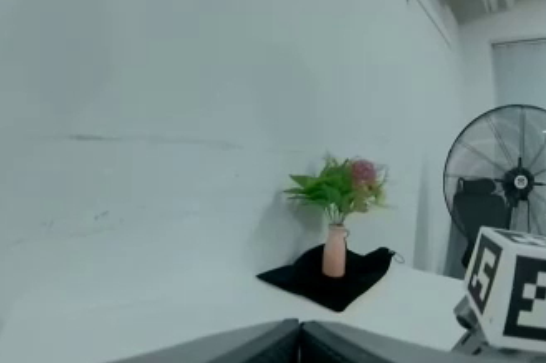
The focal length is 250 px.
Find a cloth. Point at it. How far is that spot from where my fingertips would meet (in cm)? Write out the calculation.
Where the fingertips would meet: pixel (322, 312), depth ≈ 11.0 cm
Cloth: pixel (302, 277), depth ≈ 57.6 cm
Forward = object depth − fingertip depth = 57.6 − 11.0 = 46.6 cm
Right of the fingertips ≈ -1.4 cm
Down from the fingertips ≈ 13.6 cm
Total distance = √(forward² + right² + down²) = √(46.6² + (-1.4)² + 13.6²) = 48.6 cm
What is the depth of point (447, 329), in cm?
37.1
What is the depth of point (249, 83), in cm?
53.6
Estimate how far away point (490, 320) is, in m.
0.12
